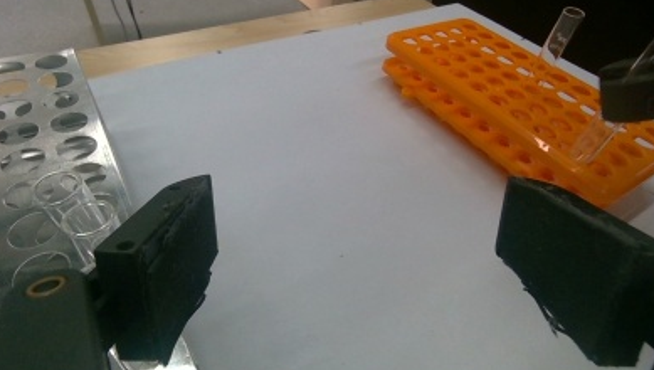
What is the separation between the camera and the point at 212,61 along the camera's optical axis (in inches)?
15.39

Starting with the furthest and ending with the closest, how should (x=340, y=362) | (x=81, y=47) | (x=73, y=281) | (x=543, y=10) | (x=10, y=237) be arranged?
1. (x=81, y=47)
2. (x=543, y=10)
3. (x=340, y=362)
4. (x=10, y=237)
5. (x=73, y=281)

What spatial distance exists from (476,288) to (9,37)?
219.9cm

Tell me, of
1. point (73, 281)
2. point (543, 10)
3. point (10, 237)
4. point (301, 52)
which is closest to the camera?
point (73, 281)

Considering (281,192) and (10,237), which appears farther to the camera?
(281,192)

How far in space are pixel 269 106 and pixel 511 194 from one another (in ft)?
0.93

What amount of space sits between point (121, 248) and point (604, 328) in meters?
0.09

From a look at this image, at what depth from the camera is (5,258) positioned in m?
0.14

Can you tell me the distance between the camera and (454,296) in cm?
23.3

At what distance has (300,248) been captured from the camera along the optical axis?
24.5cm

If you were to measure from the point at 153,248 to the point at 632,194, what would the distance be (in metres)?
0.39

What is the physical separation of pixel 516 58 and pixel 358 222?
0.829ft

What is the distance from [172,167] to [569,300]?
270 millimetres

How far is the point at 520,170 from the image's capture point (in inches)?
11.52

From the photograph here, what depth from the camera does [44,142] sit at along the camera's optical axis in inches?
7.31

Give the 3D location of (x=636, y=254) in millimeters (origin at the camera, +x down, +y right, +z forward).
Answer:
(12, 54, 64)

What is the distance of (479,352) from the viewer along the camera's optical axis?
0.691 feet

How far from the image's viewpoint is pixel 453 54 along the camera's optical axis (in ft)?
1.17

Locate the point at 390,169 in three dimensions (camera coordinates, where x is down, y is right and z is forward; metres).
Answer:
(-0.013, 0.053, 0.307)

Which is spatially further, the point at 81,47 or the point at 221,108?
the point at 81,47

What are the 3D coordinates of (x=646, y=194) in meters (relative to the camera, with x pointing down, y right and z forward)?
(0.008, 0.276, 0.319)

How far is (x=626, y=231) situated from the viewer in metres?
0.07

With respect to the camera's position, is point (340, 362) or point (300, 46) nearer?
point (340, 362)
